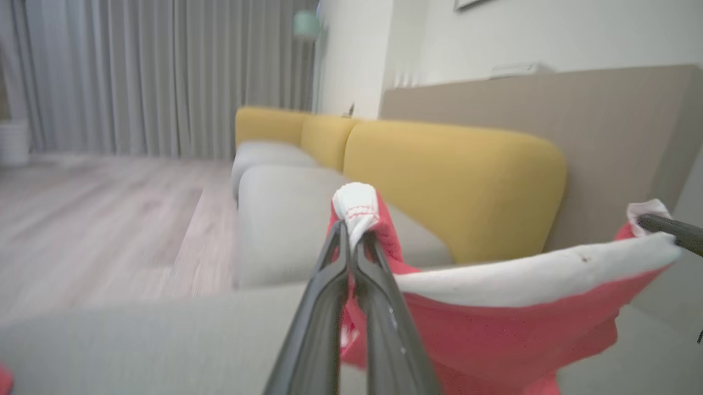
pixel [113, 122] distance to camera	287 cm
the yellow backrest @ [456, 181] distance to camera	83 cm
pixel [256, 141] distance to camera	261 cm
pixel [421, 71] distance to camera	183 cm
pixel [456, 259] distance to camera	82 cm
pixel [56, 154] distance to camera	262 cm
